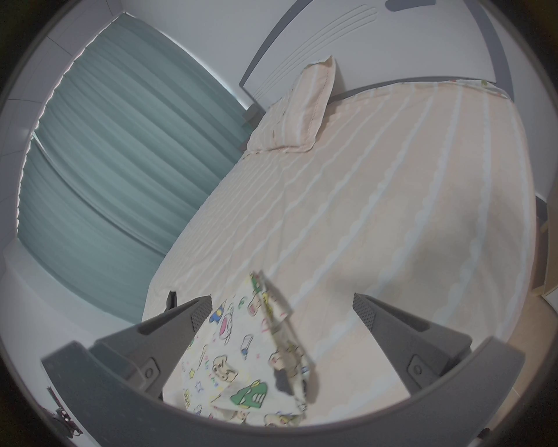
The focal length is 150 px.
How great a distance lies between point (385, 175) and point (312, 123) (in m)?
0.36

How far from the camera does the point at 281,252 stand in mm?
278

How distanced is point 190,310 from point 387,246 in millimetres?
207

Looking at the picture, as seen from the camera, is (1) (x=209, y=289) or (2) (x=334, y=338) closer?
(2) (x=334, y=338)

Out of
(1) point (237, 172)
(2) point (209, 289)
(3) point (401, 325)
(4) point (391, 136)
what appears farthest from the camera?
(1) point (237, 172)

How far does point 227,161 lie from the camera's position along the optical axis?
4.669 feet

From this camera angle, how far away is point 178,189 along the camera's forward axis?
1.29 metres

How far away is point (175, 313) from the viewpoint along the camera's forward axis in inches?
2.27

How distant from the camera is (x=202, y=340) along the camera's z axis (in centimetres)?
23.6

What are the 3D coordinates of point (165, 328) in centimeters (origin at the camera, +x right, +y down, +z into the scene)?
(-4.8, 4.4, 4.6)

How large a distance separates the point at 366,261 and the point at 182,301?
1.907 ft

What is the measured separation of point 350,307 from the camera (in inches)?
6.03

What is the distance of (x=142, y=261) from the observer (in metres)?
1.31

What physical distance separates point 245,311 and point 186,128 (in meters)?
1.59

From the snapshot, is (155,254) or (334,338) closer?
(334,338)

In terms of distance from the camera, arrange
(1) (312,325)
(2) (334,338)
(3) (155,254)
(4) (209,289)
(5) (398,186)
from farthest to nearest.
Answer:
(3) (155,254)
(4) (209,289)
(5) (398,186)
(1) (312,325)
(2) (334,338)

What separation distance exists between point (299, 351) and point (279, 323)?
0.04 meters

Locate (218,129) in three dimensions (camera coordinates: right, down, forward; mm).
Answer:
(-598, -932, 1287)

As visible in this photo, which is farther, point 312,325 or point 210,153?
point 210,153

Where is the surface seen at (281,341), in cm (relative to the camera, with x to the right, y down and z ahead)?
(0.3, 14.5, 15.8)

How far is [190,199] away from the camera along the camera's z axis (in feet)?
4.51

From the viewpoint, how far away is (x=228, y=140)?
4.529ft

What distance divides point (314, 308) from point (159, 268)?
1516 mm
